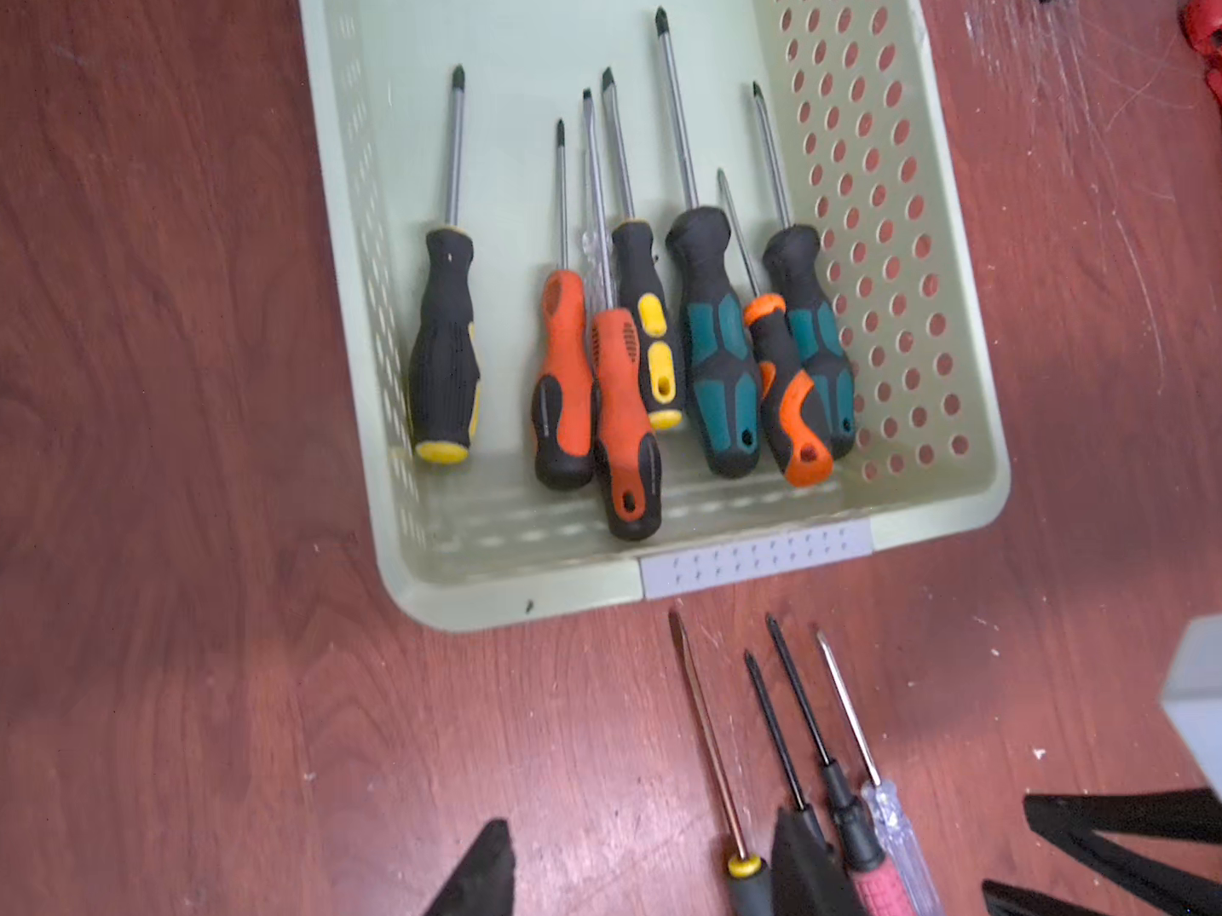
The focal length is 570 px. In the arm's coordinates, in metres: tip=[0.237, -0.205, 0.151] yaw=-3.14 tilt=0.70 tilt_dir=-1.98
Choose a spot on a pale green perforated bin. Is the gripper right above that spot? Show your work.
Pale green perforated bin: at (492, 550)
Where the gripper would land: (537, 699)
Offset right in the image ≈ -0.020 m
Offset up in the image ≈ 0.054 m
Image right, in the arm's axes = (cos(yaw), sin(yaw)) = (cos(-3.14), sin(-3.14)) = (-1.000, -0.002)
Image up, in the arm's axes = (-sin(yaw), cos(yaw)) = (0.002, -1.000)
Move = offset right × image right + offset up × image up = -0.020 × (-1.000, -0.002) + 0.054 × (0.002, -1.000) = (0.020, -0.054) m
Goal = tip + move = (0.237, -0.205) + (0.020, -0.054) = (0.257, -0.259) m
Length of the move = √(0.020² + (-0.054)²) = 0.058 m
Lined up (within 0.02 m)? 0.058 ≥ 0.02, so no
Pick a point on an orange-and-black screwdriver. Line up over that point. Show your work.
Orange-and-black screwdriver: at (561, 405)
Where the gripper would land: (537, 699)
Offset right in the image ≈ 0.002 m
Offset up in the image ≈ 0.105 m
Image right, in the arm's axes = (cos(yaw), sin(yaw)) = (cos(-3.14), sin(-3.14)) = (-1.000, -0.002)
Image up, in the arm's axes = (-sin(yaw), cos(yaw)) = (0.002, -1.000)
Move = offset right × image right + offset up × image up = 0.002 × (-1.000, -0.002) + 0.105 × (0.002, -1.000) = (-0.002, -0.105) m
Goal = tip + move = (0.237, -0.205) + (-0.002, -0.105) = (0.235, -0.310) m
Length of the move = √((-0.002)² + (-0.105)²) = 0.105 m
Lined up to begin with (within 0.02 m)? 0.105 ≥ 0.02, so no
